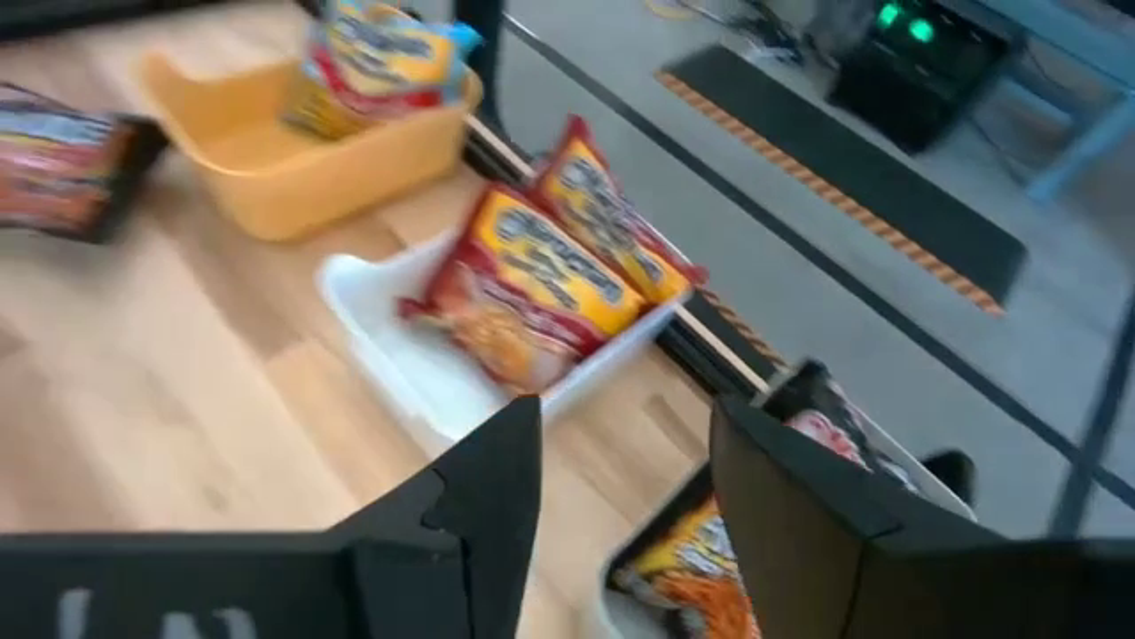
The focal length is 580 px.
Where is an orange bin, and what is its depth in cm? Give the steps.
Location: (289, 180)
Opposite edges: (176, 145), (457, 159)
Size in pixels = √((457 − 176)² + (159 − 145)²) = 281 px
Actual size ≈ 19.2 cm
Distance from the camera = focal length × actual size ÷ size in pixels = 580 × 19.2 ÷ 281 = 39.6 cm
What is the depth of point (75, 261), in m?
0.367
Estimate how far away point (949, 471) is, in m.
0.370
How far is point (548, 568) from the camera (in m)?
0.327
